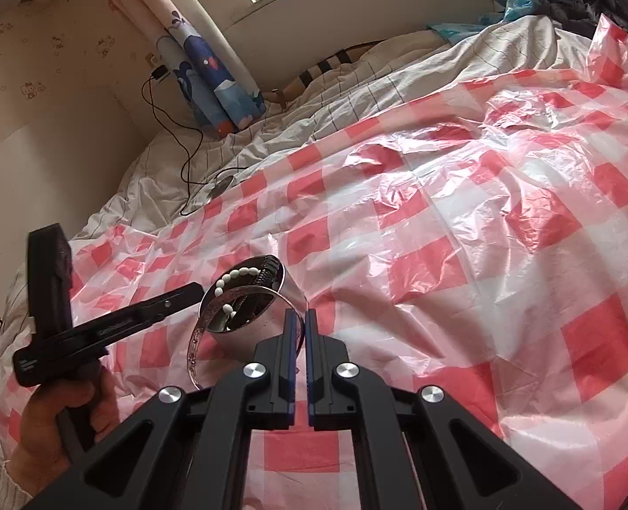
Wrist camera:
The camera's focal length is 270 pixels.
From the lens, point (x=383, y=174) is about 0.337 m away.
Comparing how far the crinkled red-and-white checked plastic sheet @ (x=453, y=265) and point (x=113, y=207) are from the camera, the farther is point (x=113, y=207).
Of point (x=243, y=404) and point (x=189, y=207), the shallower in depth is point (x=243, y=404).
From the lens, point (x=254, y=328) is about 0.209 m away.
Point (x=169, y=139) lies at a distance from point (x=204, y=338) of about 0.769 m.
